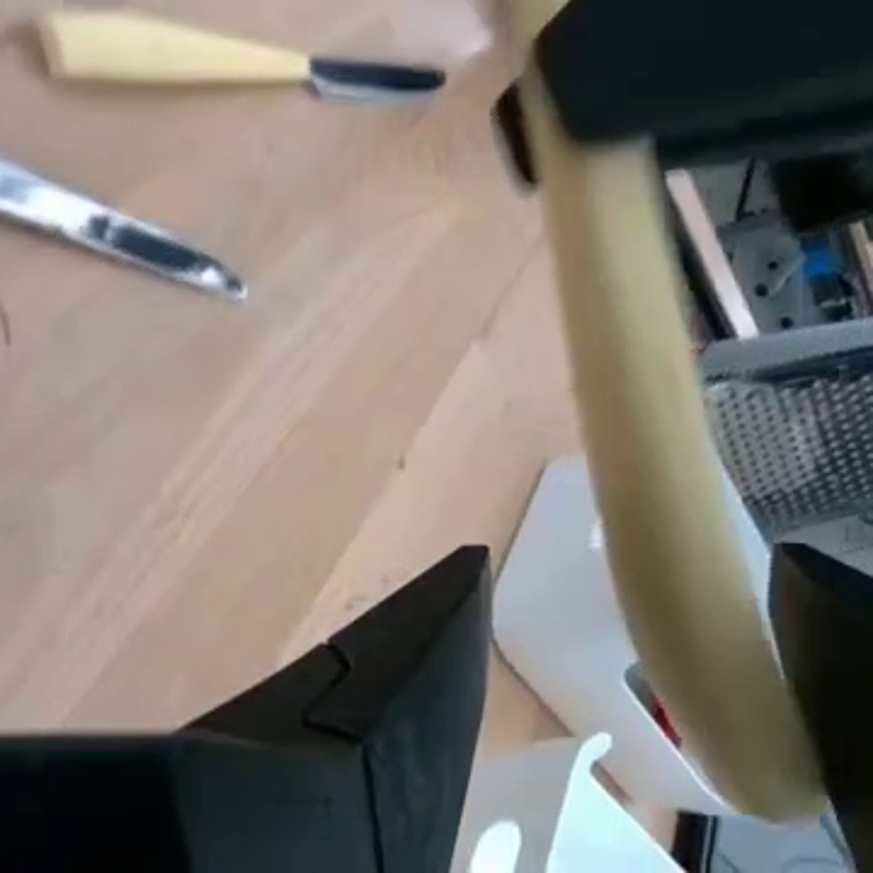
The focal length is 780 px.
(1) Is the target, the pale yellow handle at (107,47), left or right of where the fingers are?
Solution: Left
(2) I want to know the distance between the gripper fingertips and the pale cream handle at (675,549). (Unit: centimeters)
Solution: Around 2.3 cm
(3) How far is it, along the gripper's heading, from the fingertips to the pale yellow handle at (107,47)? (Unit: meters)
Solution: Around 0.187 m
